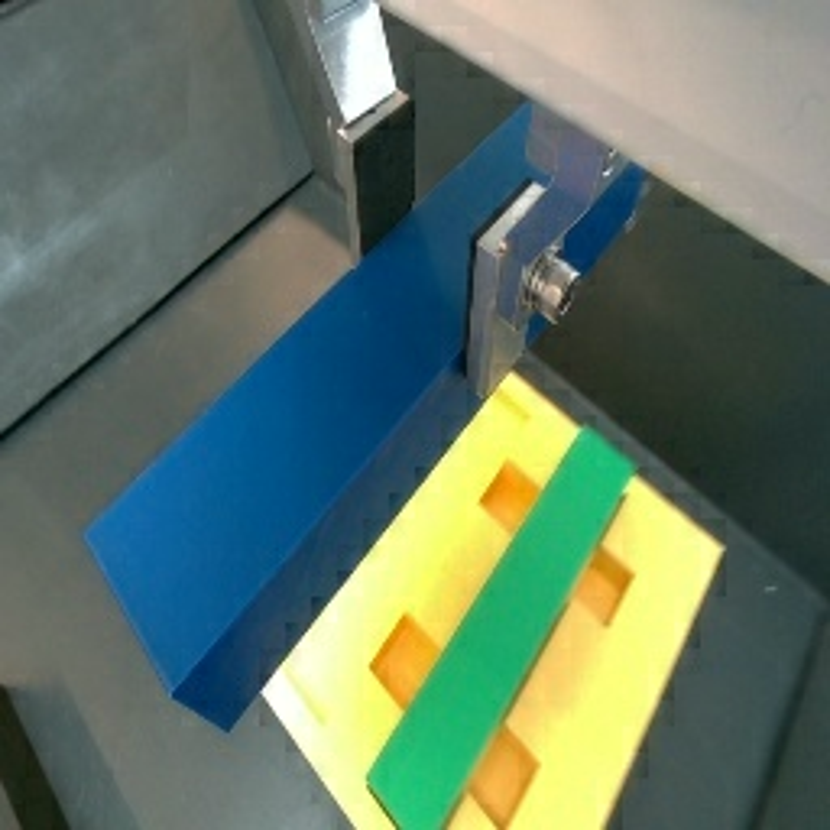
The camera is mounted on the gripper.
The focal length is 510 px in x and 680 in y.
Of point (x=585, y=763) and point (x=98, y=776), point (x=585, y=763) is higher.
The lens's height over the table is 13.7 inches.
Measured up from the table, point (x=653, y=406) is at 1.4 inches.
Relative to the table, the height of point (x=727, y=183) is 12.1 inches.
